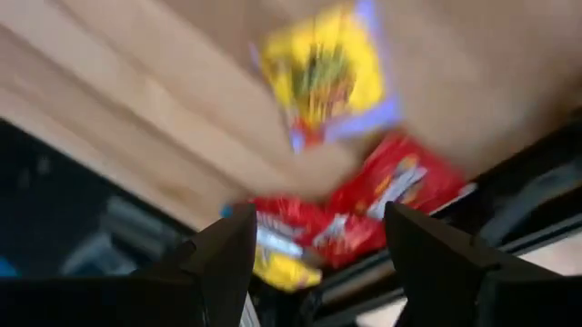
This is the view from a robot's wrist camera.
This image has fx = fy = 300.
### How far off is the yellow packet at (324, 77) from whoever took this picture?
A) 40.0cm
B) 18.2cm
B) 18.2cm

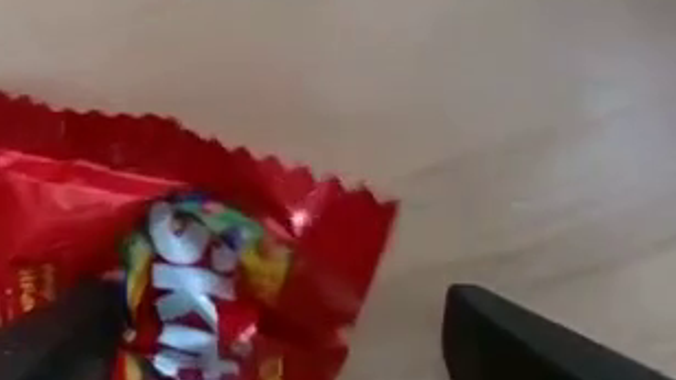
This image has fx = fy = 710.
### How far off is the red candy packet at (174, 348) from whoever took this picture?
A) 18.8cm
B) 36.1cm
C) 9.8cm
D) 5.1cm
C) 9.8cm

